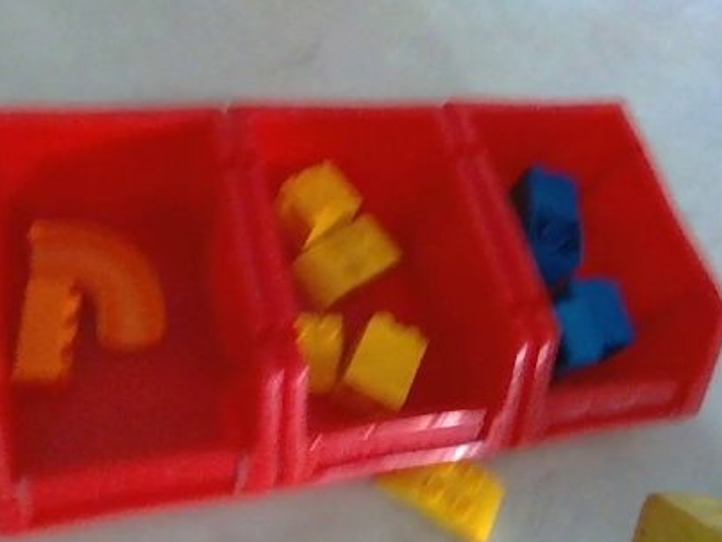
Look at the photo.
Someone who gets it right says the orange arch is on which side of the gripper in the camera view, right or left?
left
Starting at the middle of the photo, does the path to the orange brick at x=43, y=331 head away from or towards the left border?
towards
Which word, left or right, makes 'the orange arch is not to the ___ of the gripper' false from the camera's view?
left
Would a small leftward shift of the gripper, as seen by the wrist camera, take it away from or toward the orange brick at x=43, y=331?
toward
